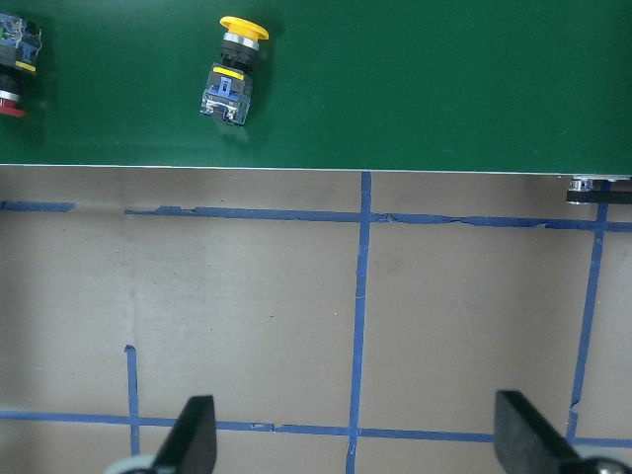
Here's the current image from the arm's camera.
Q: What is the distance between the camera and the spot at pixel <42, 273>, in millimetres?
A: 483 mm.
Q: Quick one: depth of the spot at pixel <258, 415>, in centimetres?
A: 50.5 cm.
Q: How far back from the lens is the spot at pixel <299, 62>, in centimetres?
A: 37.4 cm.
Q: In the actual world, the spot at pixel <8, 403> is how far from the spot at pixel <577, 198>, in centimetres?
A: 62.9 cm.
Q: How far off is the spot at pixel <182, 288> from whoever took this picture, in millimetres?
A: 481 mm.
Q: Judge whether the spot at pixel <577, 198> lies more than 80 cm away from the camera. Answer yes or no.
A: No.
